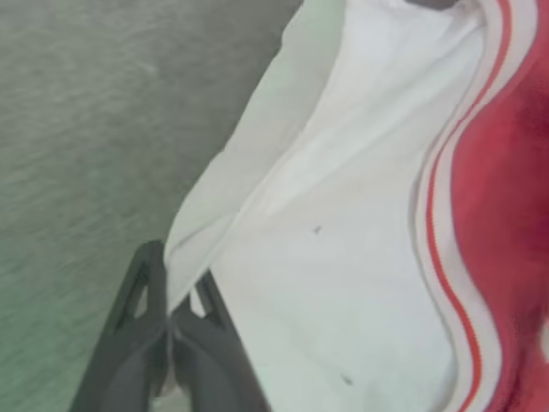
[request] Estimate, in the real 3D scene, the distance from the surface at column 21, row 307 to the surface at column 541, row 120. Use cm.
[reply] 18.0 cm.
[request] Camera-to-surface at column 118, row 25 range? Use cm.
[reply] 12.0 cm.
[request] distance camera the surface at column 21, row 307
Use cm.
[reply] 10.9 cm.
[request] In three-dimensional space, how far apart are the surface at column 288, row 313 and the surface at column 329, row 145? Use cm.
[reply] 4.9 cm.
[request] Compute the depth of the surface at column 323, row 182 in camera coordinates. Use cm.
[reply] 13.7 cm.
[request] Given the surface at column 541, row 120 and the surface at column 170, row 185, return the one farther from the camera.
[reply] The surface at column 541, row 120.
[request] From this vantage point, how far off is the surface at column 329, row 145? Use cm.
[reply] 13.0 cm.
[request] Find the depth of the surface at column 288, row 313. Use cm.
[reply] 14.0 cm.
